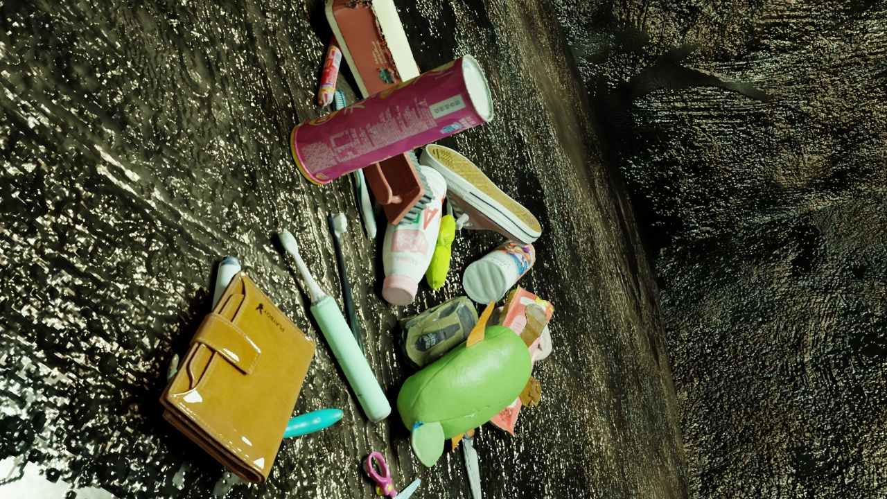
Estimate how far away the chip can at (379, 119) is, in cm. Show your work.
Opposite edges: (294, 158), (487, 84)
Real span across the view ≈ 21.8 cm
Apparent span = √((487 - 294)² + (158 - 84)²) = 207 px
Focal length ≈ 640 px
Depth = focal length · real span / apparent span = 640 · 21.8 / 207 = 67.4 cm
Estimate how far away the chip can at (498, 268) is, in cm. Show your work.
Opposite edges: (531, 243), (475, 301)
Real span across the view ≈ 13.7 cm
Apparent span = √((531 - 475)² + (301 - 243)²) = 81 px
Depth = focal length · real span / apparent span = 640 · 13.7 / 81 = 108.2 cm
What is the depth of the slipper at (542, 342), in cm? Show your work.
Opposite edges: (495, 307), (551, 353)
Real span across the view ≈ 12.6 cm
Apparent span = √((551 - 495)² + (353 - 307)²) = 72 px
Depth = focal length · real span / apparent span = 640 · 12.6 / 72 = 112.0 cm
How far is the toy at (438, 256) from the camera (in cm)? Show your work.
Opposite edges: (452, 215), (432, 289)
Real span across the view ≈ 10.4 cm
Apparent span = √((452 - 432)² + (289 - 215)²) = 77 px
Depth = focal length · real span / apparent span = 640 · 10.4 / 77 = 86.4 cm
